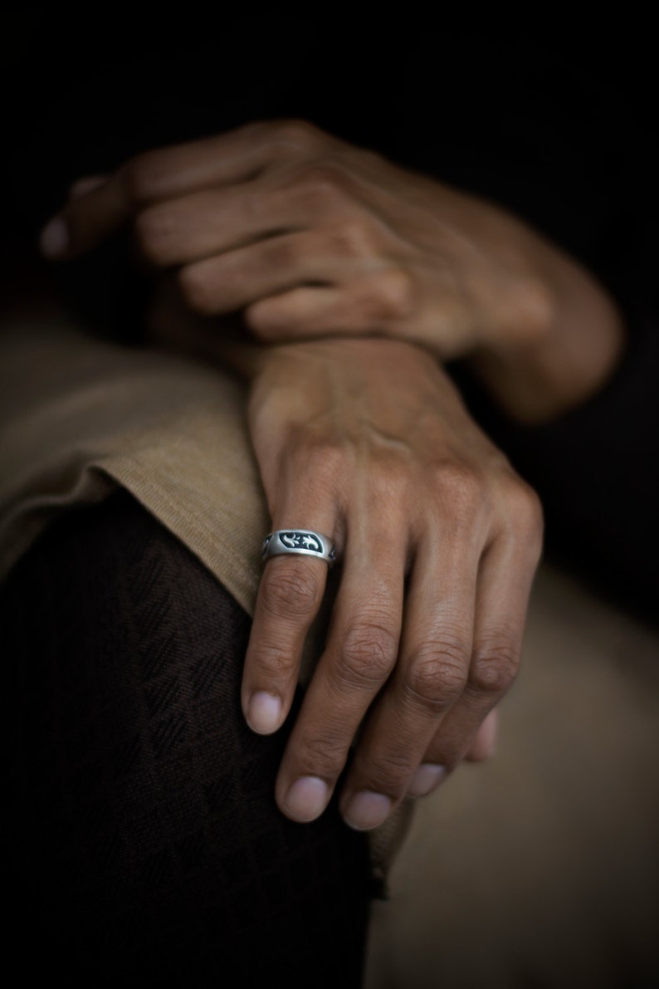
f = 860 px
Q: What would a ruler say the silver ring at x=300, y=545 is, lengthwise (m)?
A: 0.022 m
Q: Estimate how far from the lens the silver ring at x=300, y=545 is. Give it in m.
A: 0.260 m
